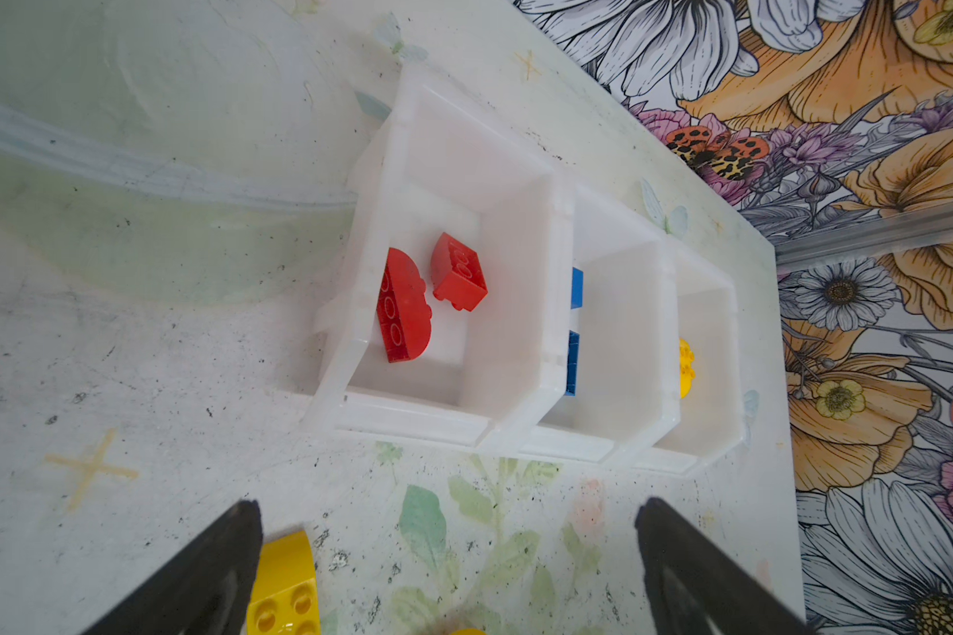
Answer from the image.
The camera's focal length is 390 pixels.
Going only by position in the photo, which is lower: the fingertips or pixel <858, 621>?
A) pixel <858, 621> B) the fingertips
A)
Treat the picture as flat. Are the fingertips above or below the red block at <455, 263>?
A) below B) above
A)
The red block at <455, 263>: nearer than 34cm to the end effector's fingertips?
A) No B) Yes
B)
